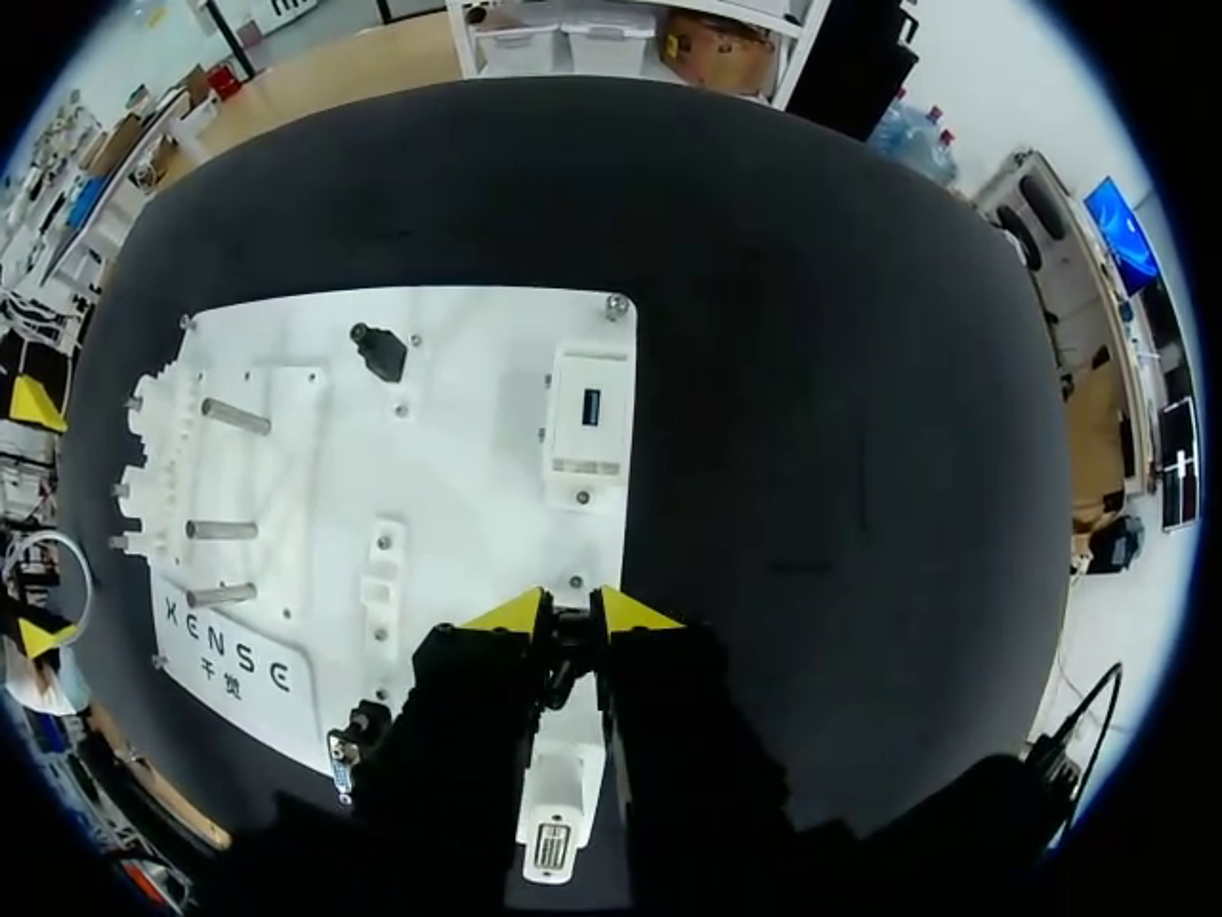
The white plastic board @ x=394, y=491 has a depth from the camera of 15 centimetres.
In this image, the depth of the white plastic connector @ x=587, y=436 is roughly 13 centimetres.
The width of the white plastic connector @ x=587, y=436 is 3 centimetres.
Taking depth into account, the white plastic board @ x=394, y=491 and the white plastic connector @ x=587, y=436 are 8 centimetres apart.
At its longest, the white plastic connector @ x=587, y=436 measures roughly 6 centimetres.
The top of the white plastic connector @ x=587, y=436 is 3 centimetres above the tabletop.
